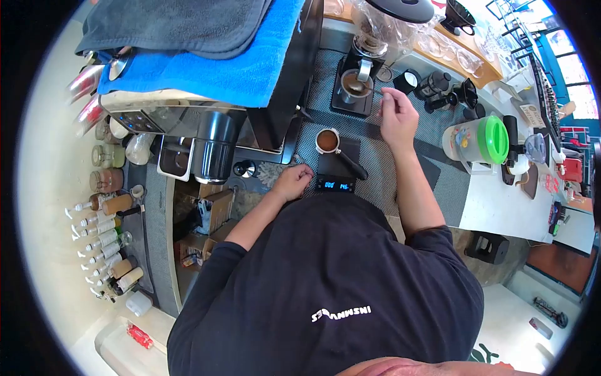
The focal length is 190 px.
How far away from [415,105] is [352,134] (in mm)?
302

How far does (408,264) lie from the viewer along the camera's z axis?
23.1 centimetres

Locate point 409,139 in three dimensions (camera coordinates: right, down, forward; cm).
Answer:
(20.7, -10.1, 36.6)

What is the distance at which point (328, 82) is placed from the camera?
59.2 cm

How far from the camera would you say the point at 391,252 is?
10.29 inches

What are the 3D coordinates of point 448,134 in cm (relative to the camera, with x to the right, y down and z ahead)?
(54.0, -20.5, 60.9)

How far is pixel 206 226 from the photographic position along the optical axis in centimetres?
111.6

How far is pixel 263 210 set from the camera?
1.647 feet

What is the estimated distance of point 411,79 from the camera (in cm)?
52.1

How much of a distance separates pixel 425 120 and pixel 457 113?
201 mm

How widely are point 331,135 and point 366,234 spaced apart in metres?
0.310

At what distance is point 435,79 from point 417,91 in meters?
0.127

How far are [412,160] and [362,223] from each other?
0.590 ft

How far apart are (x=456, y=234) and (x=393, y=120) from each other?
207.9 centimetres

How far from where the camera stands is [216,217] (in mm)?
1154

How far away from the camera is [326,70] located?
0.586 meters

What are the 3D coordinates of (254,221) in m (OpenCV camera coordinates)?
(-0.150, 0.089, 0.473)

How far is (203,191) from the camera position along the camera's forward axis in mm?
1008
